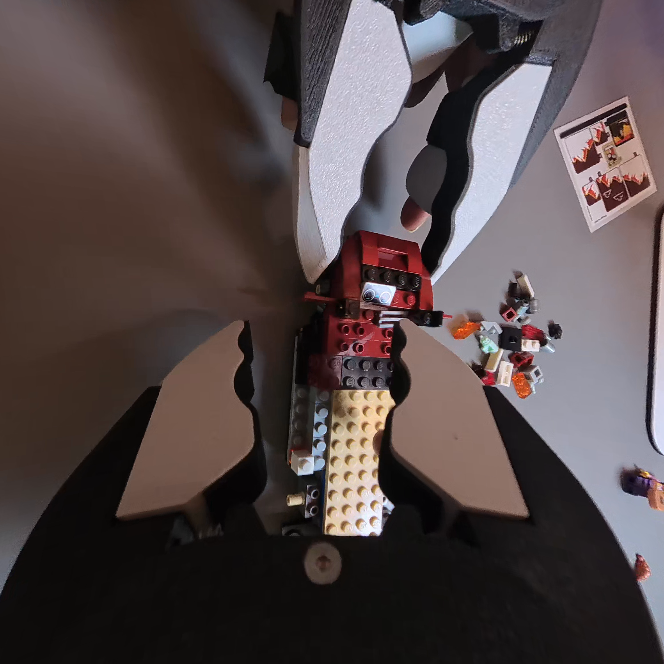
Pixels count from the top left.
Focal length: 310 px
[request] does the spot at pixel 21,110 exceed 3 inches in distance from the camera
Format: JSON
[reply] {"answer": true}
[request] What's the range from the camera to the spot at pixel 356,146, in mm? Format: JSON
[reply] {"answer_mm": 113}
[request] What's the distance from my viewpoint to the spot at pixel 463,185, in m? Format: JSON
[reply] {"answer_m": 0.133}
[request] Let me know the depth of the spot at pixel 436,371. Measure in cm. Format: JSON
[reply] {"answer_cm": 9.7}
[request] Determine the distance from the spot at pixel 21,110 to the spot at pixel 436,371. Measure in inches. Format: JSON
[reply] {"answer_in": 8.0}
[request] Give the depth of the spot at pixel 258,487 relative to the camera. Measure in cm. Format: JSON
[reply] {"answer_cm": 7.5}
